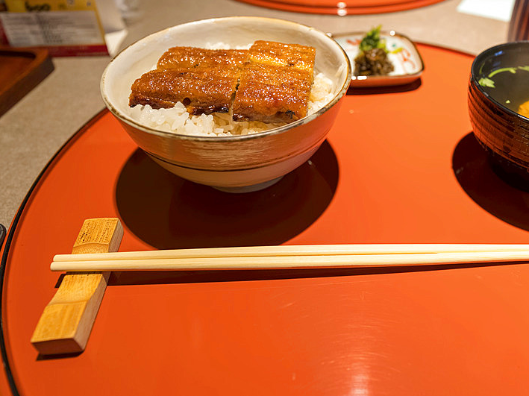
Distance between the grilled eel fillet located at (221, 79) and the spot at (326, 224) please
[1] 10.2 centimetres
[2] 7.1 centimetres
[1] 10.2 centimetres
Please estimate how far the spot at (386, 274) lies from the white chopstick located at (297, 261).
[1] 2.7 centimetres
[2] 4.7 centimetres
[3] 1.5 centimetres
[2] 4.7 centimetres
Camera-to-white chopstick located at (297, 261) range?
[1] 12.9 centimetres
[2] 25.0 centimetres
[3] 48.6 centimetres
[2] 25.0 centimetres
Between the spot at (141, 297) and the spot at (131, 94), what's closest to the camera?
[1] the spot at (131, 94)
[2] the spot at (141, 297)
[2] the spot at (141, 297)
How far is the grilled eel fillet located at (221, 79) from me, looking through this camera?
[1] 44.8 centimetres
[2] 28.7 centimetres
[2] 28.7 centimetres
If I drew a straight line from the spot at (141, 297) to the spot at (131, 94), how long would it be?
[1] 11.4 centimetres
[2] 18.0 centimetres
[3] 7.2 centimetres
[1] 11.4 centimetres
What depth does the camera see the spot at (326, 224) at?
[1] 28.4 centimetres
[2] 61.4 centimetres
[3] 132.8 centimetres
[1] 28.4 centimetres
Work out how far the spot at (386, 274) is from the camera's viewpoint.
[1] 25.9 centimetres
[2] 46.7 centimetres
[1] 25.9 centimetres
